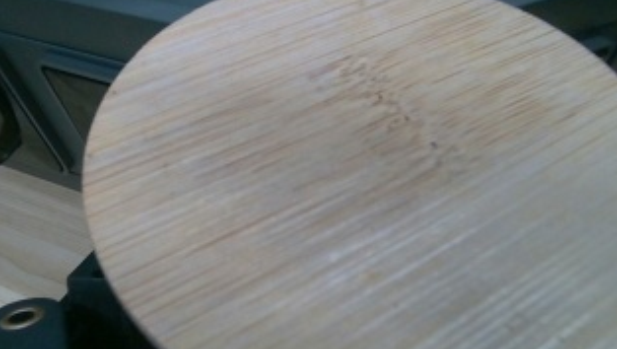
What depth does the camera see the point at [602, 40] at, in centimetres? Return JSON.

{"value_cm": 16}

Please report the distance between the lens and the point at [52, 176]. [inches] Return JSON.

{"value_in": 10}

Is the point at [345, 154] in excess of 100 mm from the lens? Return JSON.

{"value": false}

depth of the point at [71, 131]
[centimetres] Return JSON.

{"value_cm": 19}

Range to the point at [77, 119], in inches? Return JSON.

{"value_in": 7}

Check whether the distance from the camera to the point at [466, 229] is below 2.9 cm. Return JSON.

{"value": false}

